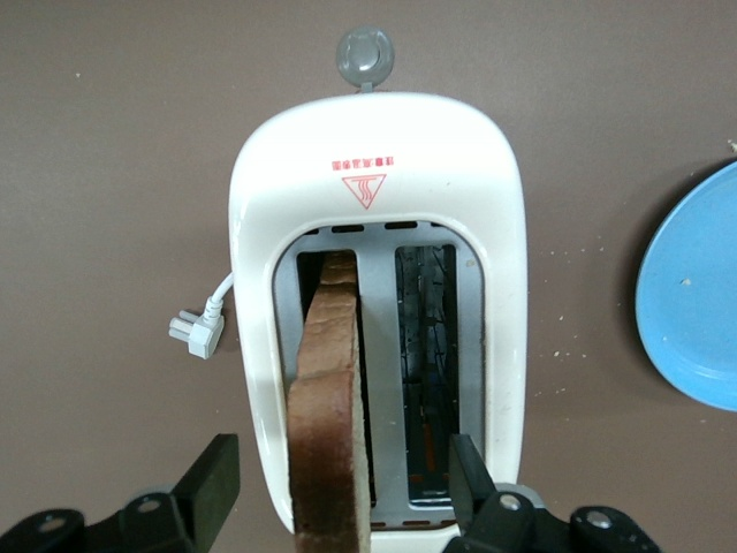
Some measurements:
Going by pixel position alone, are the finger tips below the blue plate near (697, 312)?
Yes.
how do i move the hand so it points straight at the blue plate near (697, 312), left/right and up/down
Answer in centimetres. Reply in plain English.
Just 26.0 cm right and 2.3 cm up.
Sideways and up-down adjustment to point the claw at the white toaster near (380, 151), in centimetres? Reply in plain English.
Move 1.3 cm right and 11.1 cm up.
